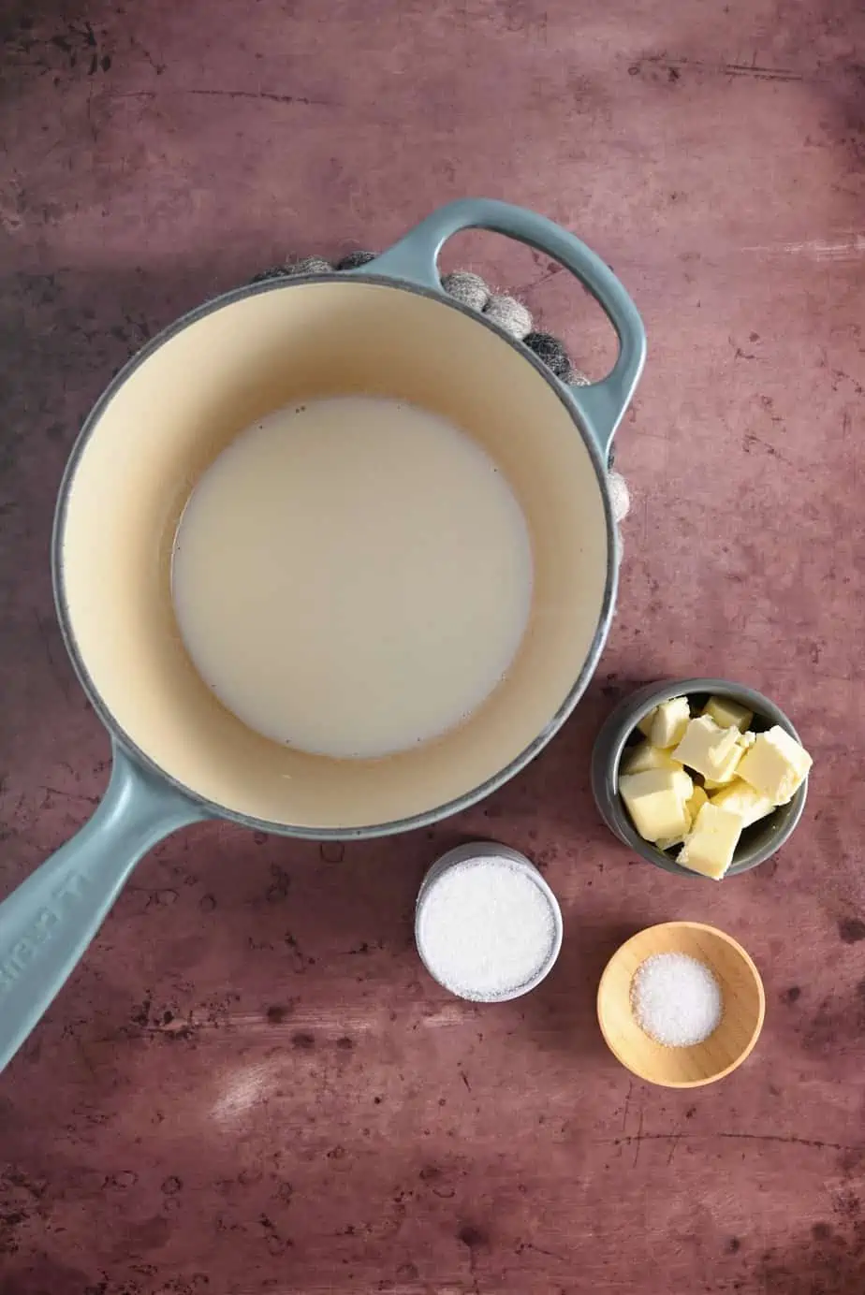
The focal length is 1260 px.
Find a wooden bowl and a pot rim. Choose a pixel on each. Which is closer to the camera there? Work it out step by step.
Wooden bowl: pixel (716, 1042), depth ≈ 52.0 cm
Pot rim: pixel (284, 826), depth ≈ 40.0 cm
Compare the depths: 40.0 < 52.0
Answer: pot rim
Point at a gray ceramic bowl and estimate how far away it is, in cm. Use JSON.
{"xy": [631, 734], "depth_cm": 50.3}
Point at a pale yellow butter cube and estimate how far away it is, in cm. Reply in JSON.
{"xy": [711, 842], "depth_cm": 47.5}
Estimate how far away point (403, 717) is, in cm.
49.5
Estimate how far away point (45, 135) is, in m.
0.507
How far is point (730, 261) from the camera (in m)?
0.522
